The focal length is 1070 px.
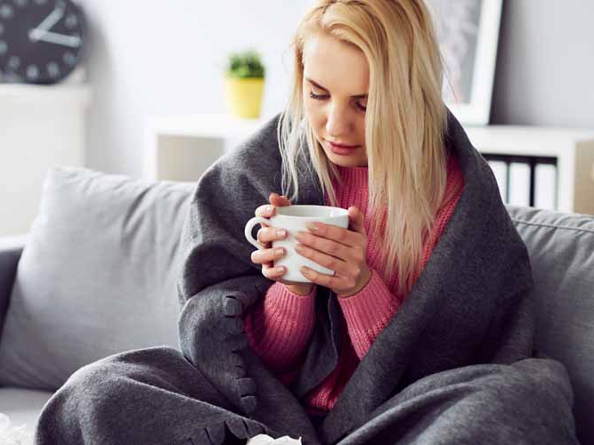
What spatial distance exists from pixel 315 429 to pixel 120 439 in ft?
0.99

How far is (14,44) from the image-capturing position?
3.59 meters

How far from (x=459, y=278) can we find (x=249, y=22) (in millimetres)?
2217

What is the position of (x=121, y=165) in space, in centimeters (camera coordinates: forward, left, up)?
(381, 63, 20)

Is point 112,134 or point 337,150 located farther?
point 112,134

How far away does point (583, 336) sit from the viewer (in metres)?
1.48

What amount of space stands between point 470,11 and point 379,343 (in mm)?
1798

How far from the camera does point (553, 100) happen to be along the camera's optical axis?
2.94 metres

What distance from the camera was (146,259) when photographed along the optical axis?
1.82 metres

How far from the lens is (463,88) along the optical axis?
298cm

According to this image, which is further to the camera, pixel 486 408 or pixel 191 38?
pixel 191 38

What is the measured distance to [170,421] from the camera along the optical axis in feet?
4.17

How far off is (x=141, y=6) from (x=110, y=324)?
82.6 inches

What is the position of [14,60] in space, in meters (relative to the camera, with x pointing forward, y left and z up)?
(3.60, 0.96, 0.55)

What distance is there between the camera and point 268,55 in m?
3.43

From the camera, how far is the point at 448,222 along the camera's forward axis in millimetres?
1404

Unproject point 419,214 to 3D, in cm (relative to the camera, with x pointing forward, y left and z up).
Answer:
(142, -16, 1)

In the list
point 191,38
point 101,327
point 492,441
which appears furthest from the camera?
point 191,38

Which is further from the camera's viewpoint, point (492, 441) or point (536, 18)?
point (536, 18)

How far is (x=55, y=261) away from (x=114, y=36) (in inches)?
79.1

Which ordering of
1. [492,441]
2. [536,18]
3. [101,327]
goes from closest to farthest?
[492,441]
[101,327]
[536,18]

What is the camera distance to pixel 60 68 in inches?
144

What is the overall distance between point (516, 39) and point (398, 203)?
1695 mm
